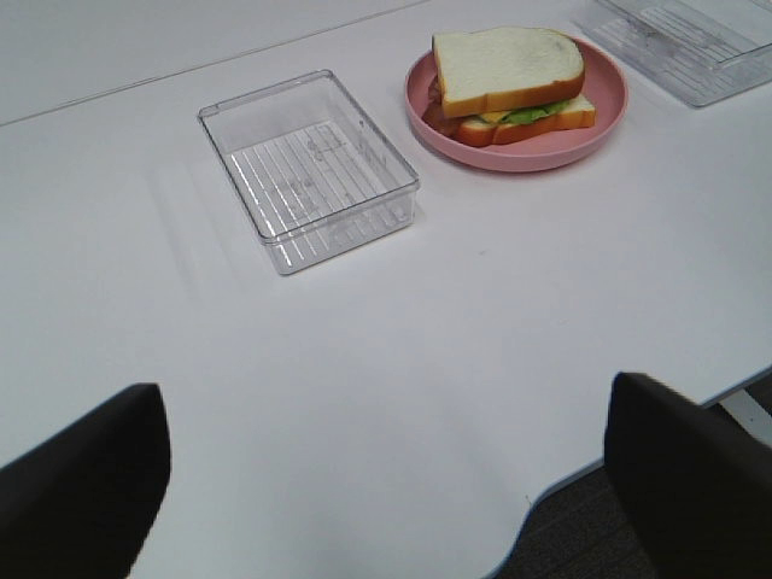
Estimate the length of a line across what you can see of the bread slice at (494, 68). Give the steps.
True size ≈ 13.2 cm
Opposite edges: (438, 76), (580, 56)
Size in the image = √((580 - 438)² + (76 - 56)²) = 143 px
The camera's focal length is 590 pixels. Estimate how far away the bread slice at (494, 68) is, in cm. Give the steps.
Depth = focal length · true size / size in the image = 590 · 13.2 / 143 = 54.5 cm
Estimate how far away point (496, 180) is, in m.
0.53
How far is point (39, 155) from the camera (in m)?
0.59
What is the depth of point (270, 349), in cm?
42.7
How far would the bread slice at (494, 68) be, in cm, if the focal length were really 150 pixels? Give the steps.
Depth = focal length · true size / size in the image = 150 · 13.2 / 143 = 13.8 cm
